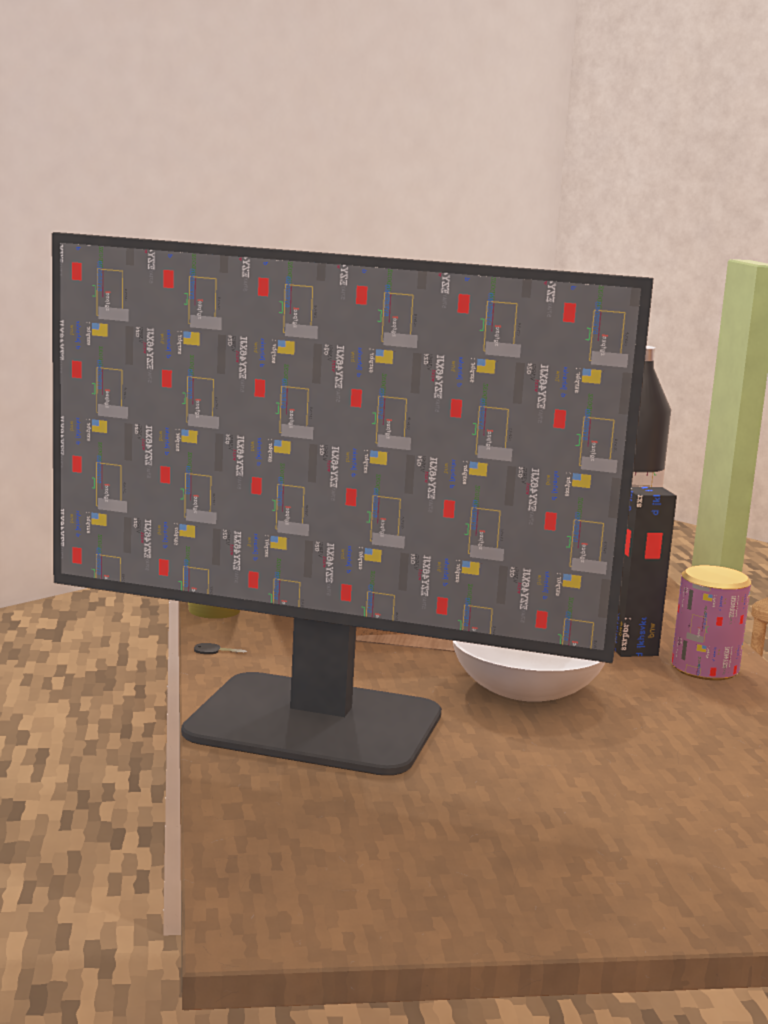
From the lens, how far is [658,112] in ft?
17.271

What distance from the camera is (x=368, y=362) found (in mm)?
1195

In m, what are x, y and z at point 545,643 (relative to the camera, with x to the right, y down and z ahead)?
(0.144, 0.118, 1.213)

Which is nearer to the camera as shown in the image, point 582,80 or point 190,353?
point 190,353

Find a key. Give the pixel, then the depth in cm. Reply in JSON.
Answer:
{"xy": [214, 649], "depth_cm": 146.8}

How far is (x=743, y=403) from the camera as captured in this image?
288.6 centimetres

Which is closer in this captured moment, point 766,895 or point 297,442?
point 766,895

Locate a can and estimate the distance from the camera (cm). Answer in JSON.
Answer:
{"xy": [710, 622], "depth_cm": 145.1}

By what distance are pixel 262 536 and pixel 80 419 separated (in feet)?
0.678

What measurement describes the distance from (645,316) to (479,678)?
0.426 m

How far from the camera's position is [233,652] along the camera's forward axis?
1.467 metres

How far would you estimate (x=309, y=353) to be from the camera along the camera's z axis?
3.962 feet

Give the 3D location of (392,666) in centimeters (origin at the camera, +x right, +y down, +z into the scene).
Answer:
(0.9, 16.6, 145.7)

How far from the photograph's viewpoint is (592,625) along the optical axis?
119.8 cm

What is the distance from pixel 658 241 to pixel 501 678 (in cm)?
430.0

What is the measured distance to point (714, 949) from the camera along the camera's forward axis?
37.71 inches

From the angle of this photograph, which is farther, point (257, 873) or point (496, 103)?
point (496, 103)

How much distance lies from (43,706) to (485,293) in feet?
8.031

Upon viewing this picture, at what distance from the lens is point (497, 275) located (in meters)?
1.149
